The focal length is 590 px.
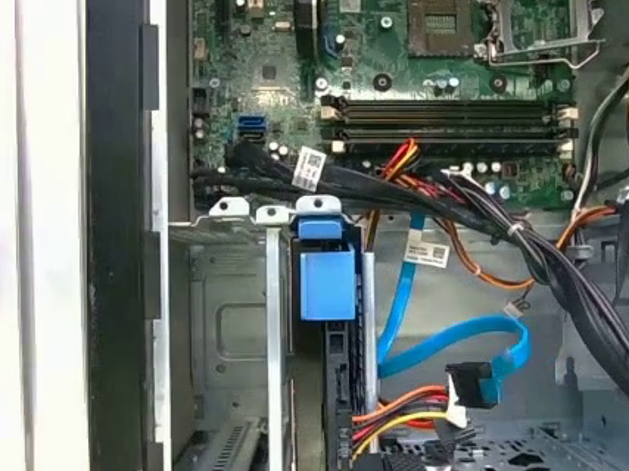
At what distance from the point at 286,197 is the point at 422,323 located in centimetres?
13.4

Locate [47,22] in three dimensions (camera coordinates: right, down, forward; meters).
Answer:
(-0.173, -0.138, 0.393)

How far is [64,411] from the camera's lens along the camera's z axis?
0.378m

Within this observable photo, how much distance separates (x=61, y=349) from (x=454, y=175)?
27.0 cm

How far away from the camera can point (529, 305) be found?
369 millimetres

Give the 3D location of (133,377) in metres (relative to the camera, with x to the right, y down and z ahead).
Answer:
(-0.063, 0.049, 0.205)

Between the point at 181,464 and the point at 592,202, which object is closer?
the point at 181,464

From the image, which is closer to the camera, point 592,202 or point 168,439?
point 168,439

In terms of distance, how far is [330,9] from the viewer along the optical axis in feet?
1.231

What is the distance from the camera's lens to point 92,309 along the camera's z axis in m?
0.206

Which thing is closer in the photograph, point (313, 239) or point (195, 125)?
point (313, 239)

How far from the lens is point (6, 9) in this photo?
393mm

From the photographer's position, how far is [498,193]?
36.4cm

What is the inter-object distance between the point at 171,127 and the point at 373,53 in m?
0.144

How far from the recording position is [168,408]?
21.1 centimetres

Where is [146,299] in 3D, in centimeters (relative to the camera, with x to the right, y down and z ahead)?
(-5.9, 2.3, 20.9)

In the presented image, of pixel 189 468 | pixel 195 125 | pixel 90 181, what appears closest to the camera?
pixel 90 181

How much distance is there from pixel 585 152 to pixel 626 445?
0.183 meters

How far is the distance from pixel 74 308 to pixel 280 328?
0.692ft

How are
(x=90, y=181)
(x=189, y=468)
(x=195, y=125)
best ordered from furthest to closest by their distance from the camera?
1. (x=195, y=125)
2. (x=189, y=468)
3. (x=90, y=181)

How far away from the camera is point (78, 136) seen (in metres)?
0.389

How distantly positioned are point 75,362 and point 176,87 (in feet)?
0.619

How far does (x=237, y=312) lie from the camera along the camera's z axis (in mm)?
375
